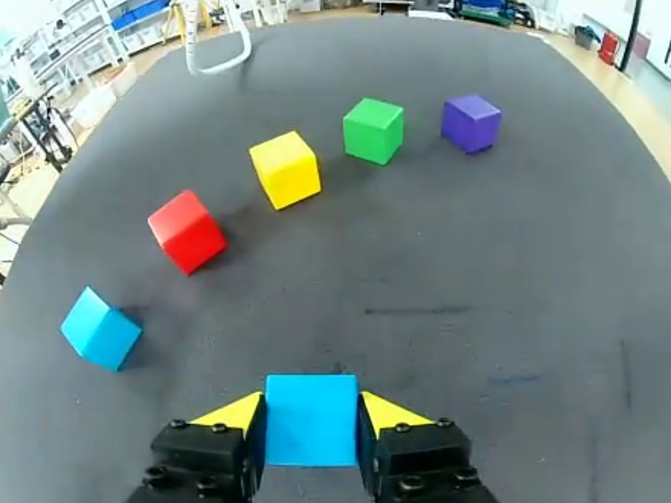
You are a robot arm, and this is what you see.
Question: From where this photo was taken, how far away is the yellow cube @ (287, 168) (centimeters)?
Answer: 17.0 cm

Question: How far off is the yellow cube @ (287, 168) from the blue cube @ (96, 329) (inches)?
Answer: 5.2 in

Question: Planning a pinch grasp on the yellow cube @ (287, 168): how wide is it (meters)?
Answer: 0.032 m

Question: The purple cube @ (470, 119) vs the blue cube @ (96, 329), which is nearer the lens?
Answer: the blue cube

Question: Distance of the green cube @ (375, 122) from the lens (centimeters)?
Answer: 17.9 cm

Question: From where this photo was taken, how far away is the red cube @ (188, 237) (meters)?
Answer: 0.158 m

